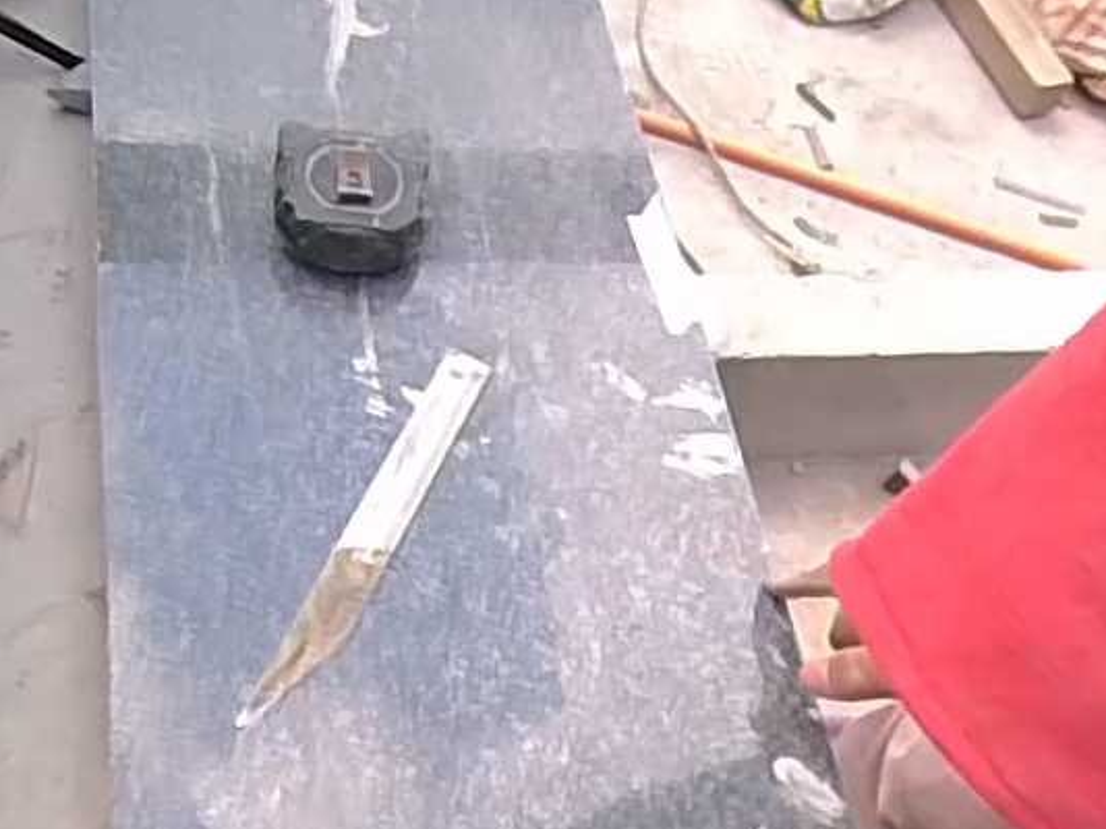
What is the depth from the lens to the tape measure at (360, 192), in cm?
68.8
